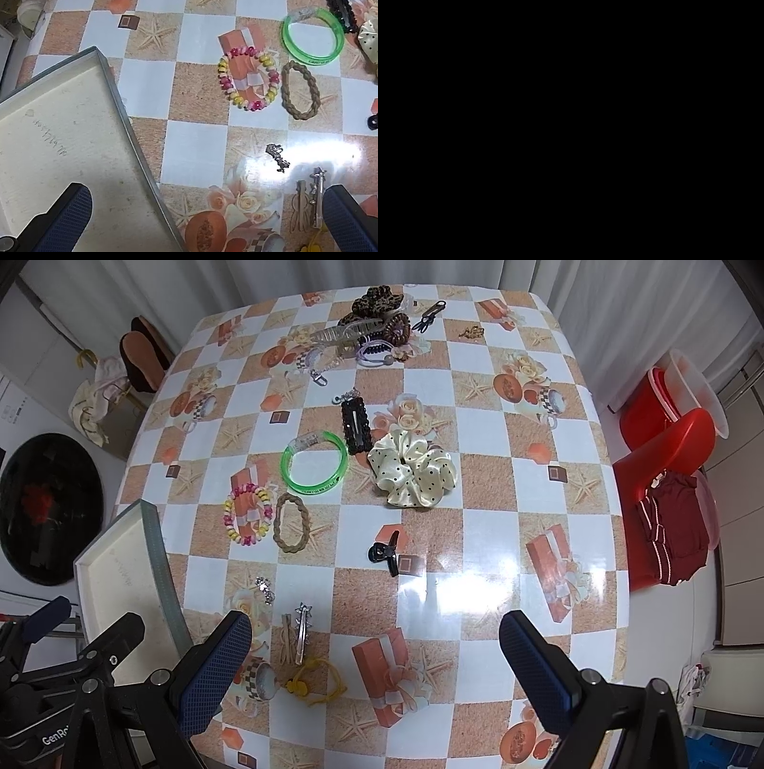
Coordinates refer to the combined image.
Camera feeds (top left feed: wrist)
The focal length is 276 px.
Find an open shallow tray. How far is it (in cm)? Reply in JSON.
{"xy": [84, 142], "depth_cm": 27.8}
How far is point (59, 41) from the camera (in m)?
0.317
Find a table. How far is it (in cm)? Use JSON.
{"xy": [194, 10], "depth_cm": 32.2}
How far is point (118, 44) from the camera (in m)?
0.313
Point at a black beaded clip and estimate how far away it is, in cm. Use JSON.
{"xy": [338, 7], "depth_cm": 30.8}
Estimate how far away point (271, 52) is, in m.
0.304
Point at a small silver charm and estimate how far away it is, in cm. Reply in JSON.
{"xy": [277, 152], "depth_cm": 27.4}
